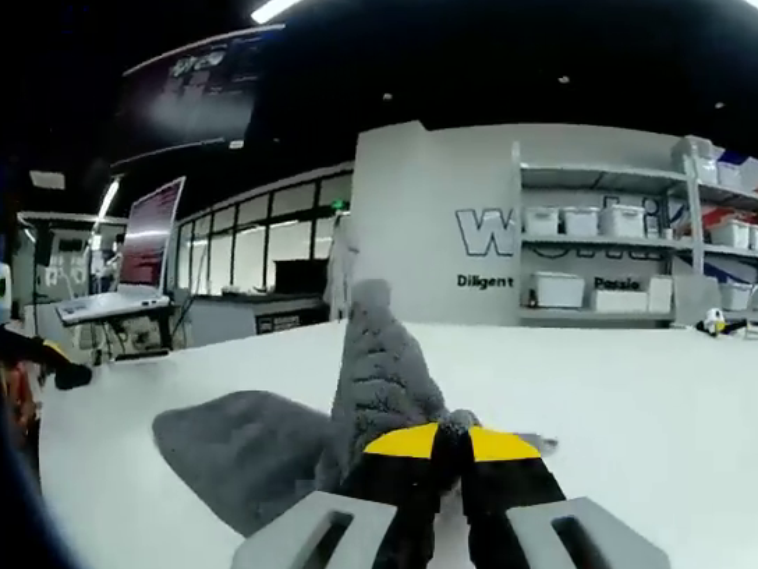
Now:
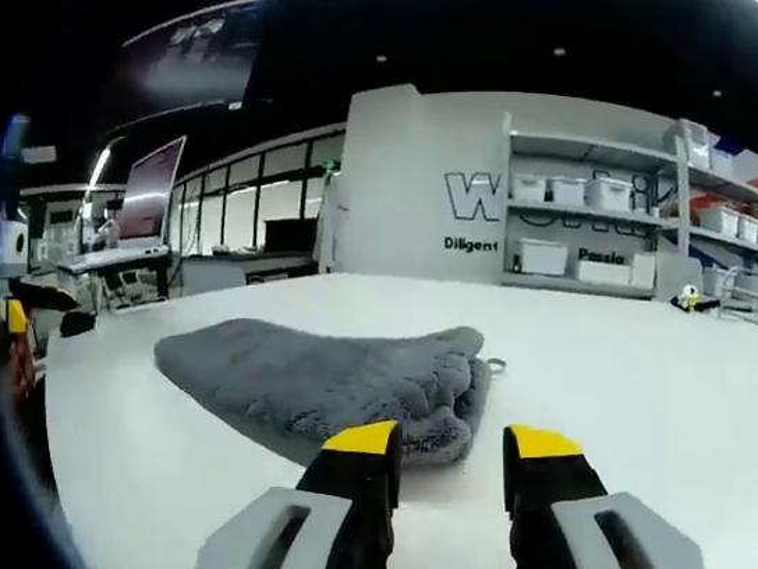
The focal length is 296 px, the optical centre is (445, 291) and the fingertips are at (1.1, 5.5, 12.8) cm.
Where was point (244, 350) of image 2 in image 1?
[250, 436]
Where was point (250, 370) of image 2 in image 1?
[257, 464]
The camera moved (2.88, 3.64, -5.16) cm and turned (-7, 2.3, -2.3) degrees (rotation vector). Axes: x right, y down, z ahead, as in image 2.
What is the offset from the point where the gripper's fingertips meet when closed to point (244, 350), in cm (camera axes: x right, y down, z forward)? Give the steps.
Match in image 1: (250, 436)
Lens distortion: too large to triangulate
Estimated depth ≈ 24.5 cm
Right of the camera ≈ -20.4 cm
Down from the camera ≈ 6.0 cm
Offset = (right, down, depth) - fingertips = (-20.4, 6.0, 24.5) - (1.1, 5.5, 12.8) = (-21.5, 0.5, 11.7) cm
If I closed now, would that point be between the fingertips? no
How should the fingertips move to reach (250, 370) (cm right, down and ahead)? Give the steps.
Match in image 1: (257, 464)
Lens distortion: too large to triangulate
Estimated depth ≈ 20.6 cm
Right of the camera ≈ -16.7 cm
Down from the camera ≈ 6.8 cm
Offset = (right, down, depth) - fingertips = (-16.7, 6.8, 20.6) - (1.1, 5.5, 12.8) = (-17.8, 1.3, 7.8) cm
If I closed now, would that point be between the fingertips? no
